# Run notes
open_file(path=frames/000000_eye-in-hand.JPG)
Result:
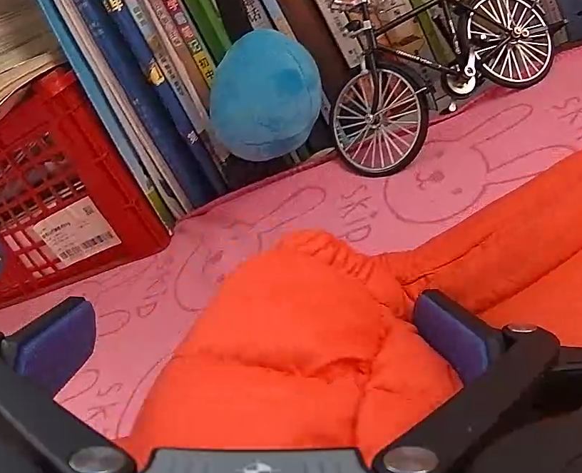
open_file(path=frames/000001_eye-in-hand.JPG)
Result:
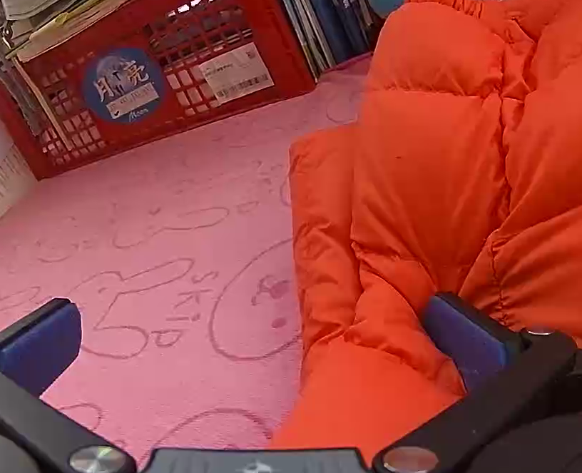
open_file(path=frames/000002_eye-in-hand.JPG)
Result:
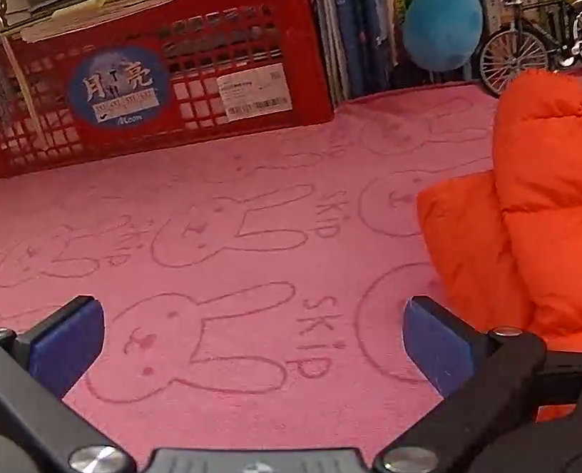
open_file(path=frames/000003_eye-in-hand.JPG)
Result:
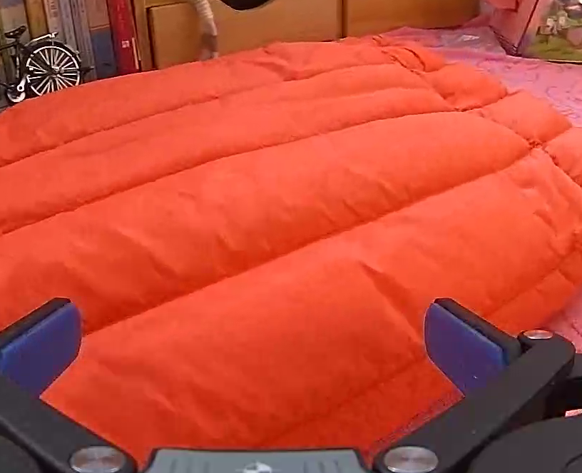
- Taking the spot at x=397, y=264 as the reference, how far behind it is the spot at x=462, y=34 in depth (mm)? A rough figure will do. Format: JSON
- {"result_mm": 445}
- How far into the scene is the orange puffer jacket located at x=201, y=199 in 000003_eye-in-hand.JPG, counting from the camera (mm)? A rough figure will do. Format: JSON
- {"result_mm": 191}
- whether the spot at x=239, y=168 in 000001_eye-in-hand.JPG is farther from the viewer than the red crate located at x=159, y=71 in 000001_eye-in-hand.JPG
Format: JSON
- {"result": false}
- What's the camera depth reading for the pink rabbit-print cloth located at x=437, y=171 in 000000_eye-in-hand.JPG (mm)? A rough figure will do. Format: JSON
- {"result_mm": 278}
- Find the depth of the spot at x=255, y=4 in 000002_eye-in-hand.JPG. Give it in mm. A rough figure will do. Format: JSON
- {"result_mm": 394}
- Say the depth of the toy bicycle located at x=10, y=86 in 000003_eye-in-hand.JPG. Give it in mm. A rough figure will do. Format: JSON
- {"result_mm": 456}
